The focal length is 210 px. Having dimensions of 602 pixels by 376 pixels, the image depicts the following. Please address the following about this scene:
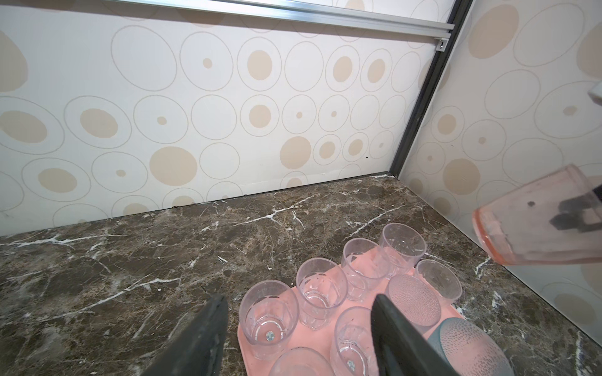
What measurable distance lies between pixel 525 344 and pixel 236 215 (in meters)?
0.634

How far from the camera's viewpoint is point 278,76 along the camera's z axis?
518 mm

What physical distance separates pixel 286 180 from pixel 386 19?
1.558ft

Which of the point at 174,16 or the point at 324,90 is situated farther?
the point at 324,90

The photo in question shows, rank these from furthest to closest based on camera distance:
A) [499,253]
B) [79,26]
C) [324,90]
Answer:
[324,90] > [79,26] > [499,253]

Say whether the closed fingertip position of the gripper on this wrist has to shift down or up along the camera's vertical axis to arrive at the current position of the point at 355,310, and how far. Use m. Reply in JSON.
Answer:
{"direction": "down", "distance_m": 0.118}

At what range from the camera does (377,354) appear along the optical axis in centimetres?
8.9

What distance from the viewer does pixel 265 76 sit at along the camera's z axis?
1.669 ft

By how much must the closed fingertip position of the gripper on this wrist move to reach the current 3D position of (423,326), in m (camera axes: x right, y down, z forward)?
(0.174, 0.128, 0.198)

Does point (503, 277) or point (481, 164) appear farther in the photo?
point (481, 164)

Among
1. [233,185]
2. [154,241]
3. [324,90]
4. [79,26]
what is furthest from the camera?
[233,185]

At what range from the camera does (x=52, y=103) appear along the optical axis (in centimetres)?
39.3

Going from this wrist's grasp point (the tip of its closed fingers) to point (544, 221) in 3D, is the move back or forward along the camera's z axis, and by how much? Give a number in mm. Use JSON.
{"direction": "forward", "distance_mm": 76}

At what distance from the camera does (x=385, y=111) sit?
0.698 metres

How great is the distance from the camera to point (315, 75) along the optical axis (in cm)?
55.1

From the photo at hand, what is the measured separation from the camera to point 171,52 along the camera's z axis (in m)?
0.418

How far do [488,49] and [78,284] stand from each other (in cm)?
104.0

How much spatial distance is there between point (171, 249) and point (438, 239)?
66.0cm

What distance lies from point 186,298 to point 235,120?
1.266 ft

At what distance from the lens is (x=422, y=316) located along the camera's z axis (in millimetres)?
303

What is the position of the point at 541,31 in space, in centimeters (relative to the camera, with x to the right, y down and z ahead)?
(52.8, -32.0, 45.9)

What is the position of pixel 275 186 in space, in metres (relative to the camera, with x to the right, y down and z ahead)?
(-0.077, -0.006, 0.693)

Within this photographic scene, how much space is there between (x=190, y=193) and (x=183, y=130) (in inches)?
6.70

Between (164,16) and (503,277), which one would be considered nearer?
(164,16)

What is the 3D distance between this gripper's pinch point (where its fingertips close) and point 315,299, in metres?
0.344

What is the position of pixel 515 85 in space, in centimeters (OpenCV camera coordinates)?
(52.2, -23.1, 50.6)

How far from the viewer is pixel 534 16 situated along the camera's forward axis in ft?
1.528
